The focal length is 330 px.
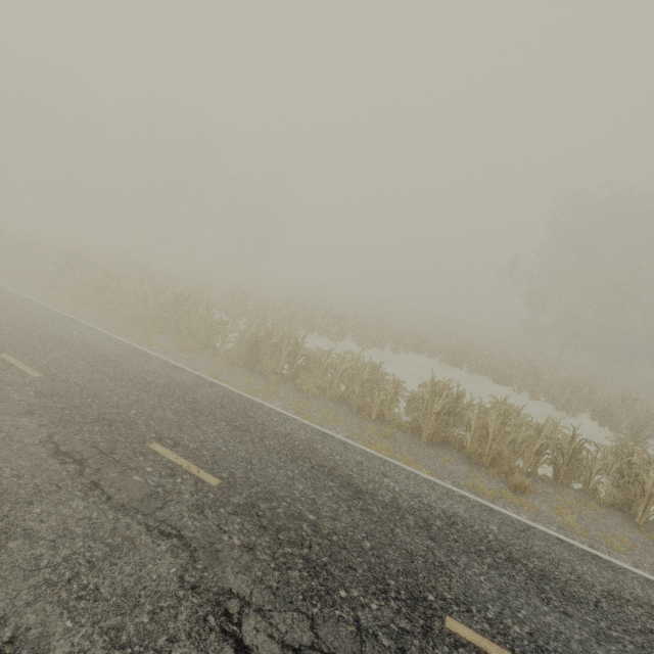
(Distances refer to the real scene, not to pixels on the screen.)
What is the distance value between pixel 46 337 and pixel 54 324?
173 cm

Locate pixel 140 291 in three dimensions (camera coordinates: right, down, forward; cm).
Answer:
(-937, -177, 1642)

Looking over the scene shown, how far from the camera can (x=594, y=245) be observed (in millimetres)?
28906

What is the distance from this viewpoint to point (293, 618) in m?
4.07

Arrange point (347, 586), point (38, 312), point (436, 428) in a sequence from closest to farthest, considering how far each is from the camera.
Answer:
1. point (347, 586)
2. point (436, 428)
3. point (38, 312)

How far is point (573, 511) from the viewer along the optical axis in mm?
8258

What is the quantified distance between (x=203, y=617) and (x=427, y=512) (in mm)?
4467

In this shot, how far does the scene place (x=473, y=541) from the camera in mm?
6129

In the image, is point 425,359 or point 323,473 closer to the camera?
point 323,473

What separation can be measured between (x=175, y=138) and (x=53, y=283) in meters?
29.0

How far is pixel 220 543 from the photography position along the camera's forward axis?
4.84m

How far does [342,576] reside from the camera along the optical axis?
4.76 metres

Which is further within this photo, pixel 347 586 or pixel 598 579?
pixel 598 579

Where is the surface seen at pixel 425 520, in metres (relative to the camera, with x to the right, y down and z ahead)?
(1.92, 3.77, 6.36)

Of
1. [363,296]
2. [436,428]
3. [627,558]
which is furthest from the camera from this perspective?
[363,296]

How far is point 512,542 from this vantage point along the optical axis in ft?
20.9

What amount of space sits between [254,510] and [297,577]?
1343 millimetres

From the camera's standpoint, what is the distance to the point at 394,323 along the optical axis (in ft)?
111

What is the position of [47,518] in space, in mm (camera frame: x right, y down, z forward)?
(-3956, 2712, 4629)

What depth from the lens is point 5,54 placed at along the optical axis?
103 ft

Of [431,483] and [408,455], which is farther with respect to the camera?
[408,455]
